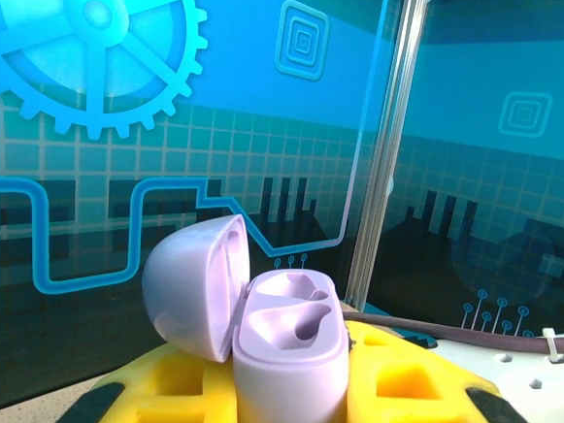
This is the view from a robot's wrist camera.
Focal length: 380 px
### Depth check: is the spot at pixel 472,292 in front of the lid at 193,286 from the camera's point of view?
No

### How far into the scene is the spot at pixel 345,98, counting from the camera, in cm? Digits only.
75.4

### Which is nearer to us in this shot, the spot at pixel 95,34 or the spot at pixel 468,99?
spot at pixel 95,34

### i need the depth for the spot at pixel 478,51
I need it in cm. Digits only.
70.8

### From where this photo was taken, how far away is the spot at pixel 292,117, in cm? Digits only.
67.9

